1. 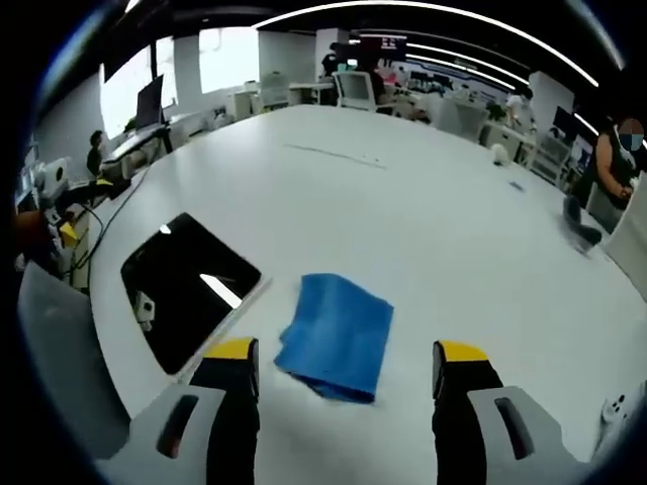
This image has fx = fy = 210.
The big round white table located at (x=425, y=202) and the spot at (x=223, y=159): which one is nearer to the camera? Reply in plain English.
the big round white table located at (x=425, y=202)
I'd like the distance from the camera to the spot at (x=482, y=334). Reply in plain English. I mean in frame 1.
Close to 6.9 inches.
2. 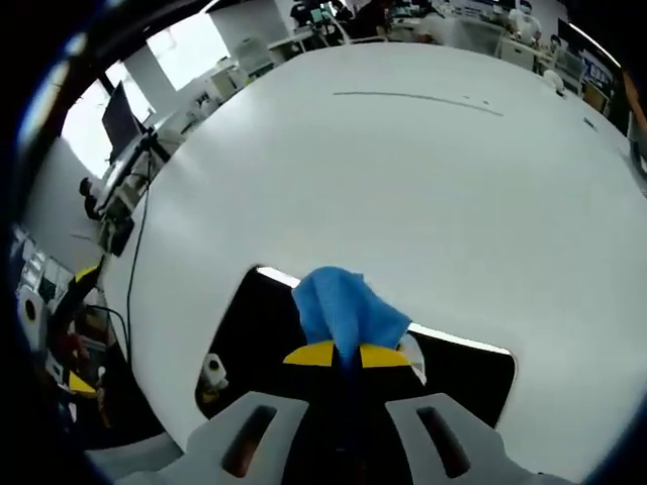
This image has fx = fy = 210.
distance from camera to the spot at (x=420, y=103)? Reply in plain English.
Somewhere near 9.8 inches.
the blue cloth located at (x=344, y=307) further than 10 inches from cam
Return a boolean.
False
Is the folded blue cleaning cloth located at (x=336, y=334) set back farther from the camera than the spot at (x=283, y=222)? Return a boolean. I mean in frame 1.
False
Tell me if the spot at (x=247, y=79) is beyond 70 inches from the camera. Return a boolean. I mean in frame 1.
True
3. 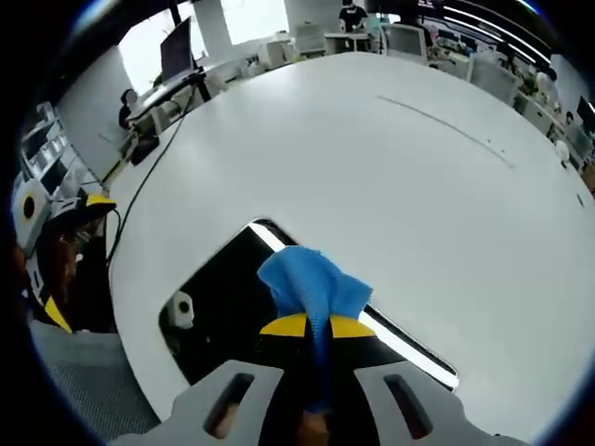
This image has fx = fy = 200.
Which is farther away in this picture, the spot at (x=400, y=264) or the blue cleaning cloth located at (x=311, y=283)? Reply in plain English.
The spot at (x=400, y=264) is the more distant one.
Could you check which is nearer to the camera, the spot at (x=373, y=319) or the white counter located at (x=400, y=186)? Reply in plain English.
That would be the spot at (x=373, y=319).
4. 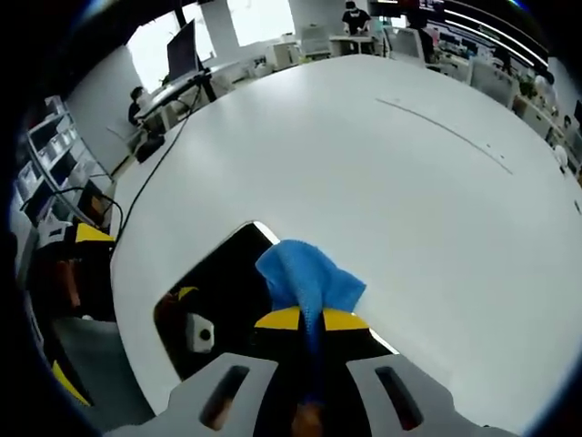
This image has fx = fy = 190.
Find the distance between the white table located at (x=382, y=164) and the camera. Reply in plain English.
I'd say 7.9 inches.
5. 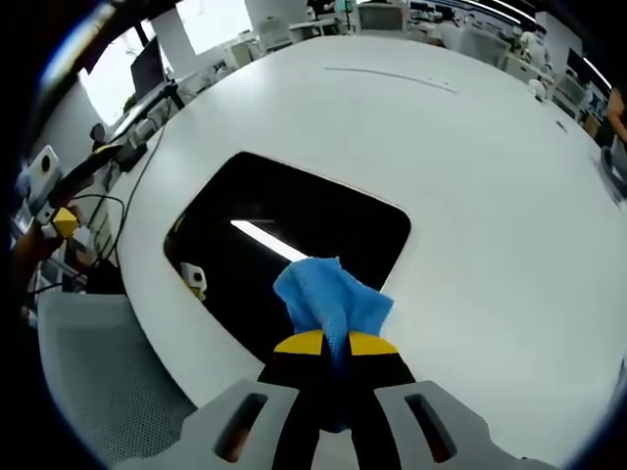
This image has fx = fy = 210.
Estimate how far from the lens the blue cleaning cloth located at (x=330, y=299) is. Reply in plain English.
It's roughly 4.4 inches from the lens.
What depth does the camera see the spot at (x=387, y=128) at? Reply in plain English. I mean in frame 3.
That's 9.6 inches.
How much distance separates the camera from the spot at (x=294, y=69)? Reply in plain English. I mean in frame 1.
Somewhere near 167.9 inches.
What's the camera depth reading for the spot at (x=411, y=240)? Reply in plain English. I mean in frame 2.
That's 6.2 inches.
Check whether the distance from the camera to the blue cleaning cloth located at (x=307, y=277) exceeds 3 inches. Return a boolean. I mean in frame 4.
True
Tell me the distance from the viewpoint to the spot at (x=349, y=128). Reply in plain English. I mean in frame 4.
Roughly 9.8 inches from the viewpoint.
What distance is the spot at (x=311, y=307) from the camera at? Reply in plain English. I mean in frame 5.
That's 4.5 inches.
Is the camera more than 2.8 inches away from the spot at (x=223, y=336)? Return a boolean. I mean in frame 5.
True
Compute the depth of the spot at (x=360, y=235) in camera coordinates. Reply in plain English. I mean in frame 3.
About 6.4 inches from the camera.
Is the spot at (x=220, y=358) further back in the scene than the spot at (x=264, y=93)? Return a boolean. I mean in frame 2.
False
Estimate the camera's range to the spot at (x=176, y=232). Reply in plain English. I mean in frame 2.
The spot at (x=176, y=232) sits about 9.7 inches away.
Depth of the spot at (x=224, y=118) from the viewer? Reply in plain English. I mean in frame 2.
The spot at (x=224, y=118) sits about 16.9 inches away.
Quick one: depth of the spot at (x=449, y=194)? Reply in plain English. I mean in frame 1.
The depth is 14.3 inches.
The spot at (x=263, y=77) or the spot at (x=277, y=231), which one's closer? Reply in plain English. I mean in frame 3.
The spot at (x=277, y=231).
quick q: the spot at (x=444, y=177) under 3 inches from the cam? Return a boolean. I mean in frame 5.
False
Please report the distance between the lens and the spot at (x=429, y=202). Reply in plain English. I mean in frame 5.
Roughly 6.5 inches from the viewpoint.
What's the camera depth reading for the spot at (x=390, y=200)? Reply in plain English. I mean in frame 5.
The camera is 6.8 inches from the spot at (x=390, y=200).
